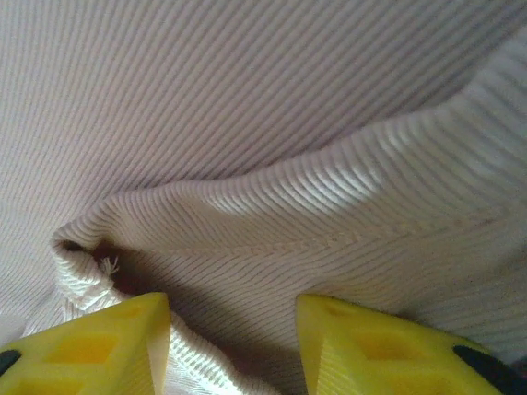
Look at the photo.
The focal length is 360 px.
Do the fingers need to come up or go down in the wrist cam's view to aim at the cloth at <278, 127>?

Up

